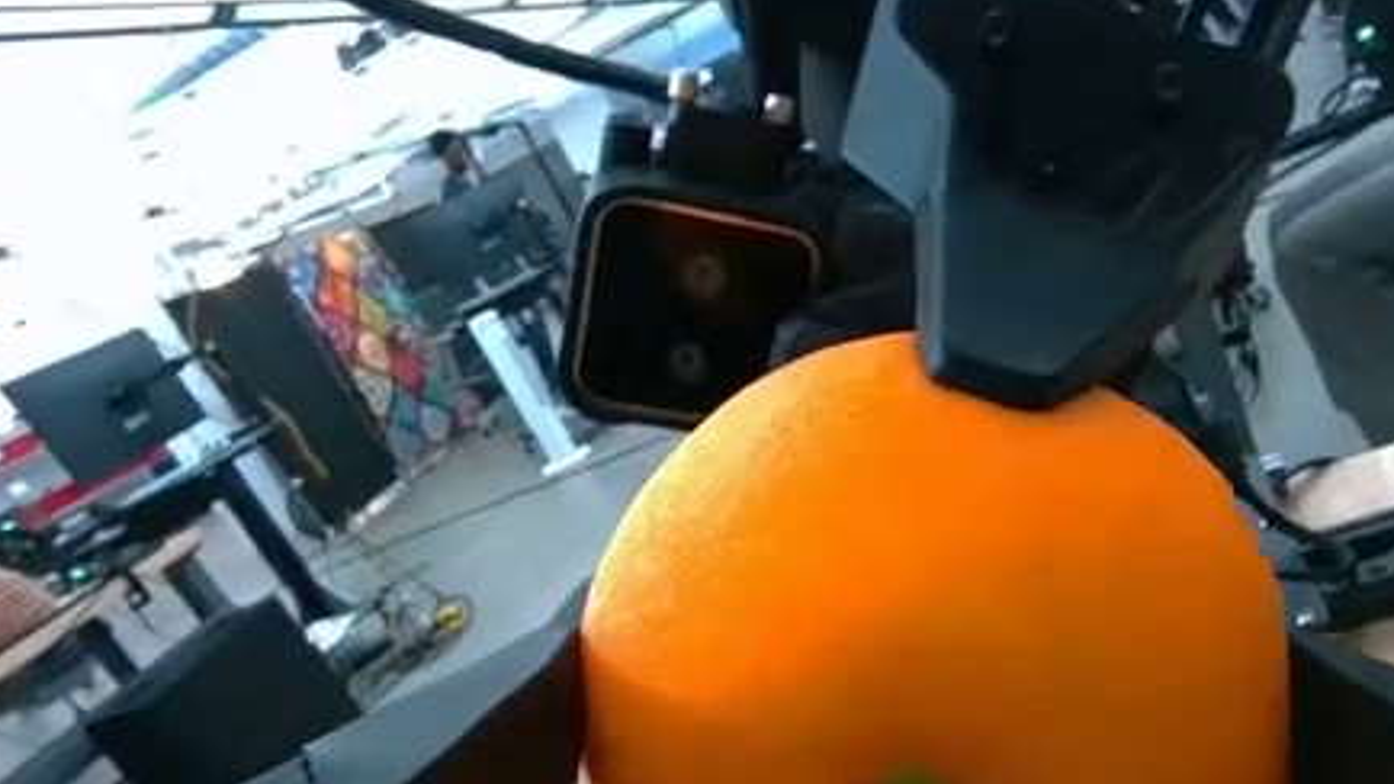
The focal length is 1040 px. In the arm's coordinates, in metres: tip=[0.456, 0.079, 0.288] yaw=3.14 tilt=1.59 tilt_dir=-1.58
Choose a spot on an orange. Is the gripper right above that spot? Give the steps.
Orange: pixel (936, 682)
Where the gripper would land: (950, 681)
Offset right in the image ≈ 0.002 m
Offset up in the image ≈ -0.018 m
Image right, in the arm's axes = (cos(yaw), sin(yaw)) = (cos(3.14), sin(3.14)) = (-1.000, 0.002)
Image up, in the arm's axes = (-sin(yaw), cos(yaw)) = (-0.002, -1.000)
Move = offset right × image right + offset up × image up = 0.002 × (-1.000, 0.002) + (-0.018) × (-0.002, -1.000) = (-0.002, 0.018) m
New position = tip + move = (0.456, 0.079) + (-0.002, 0.018) = (0.454, 0.097) m
Length of the move = √((-0.002)² + 0.018²) = 0.018 m
Lined up (within 0.02 m)? 0.018 < 0.02, so yes
